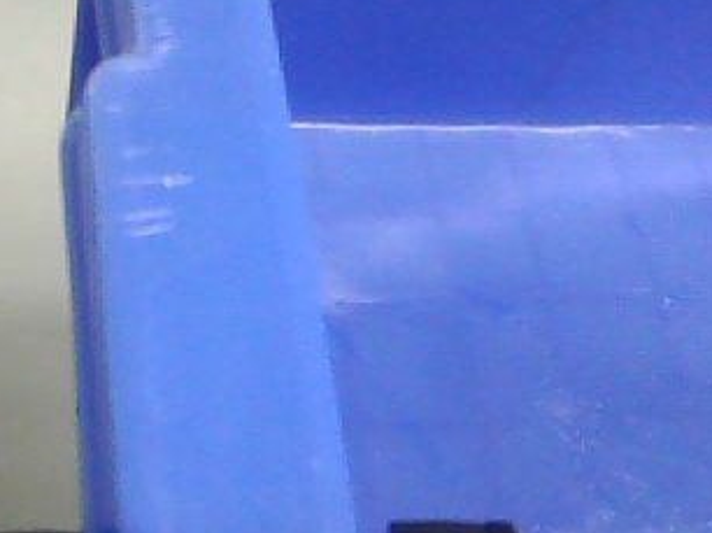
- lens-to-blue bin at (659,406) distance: 0.320 m
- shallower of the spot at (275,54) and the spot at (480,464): the spot at (275,54)
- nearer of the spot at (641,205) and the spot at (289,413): the spot at (289,413)
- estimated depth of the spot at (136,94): 0.098 m
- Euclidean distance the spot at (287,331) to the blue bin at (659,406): 0.241 m
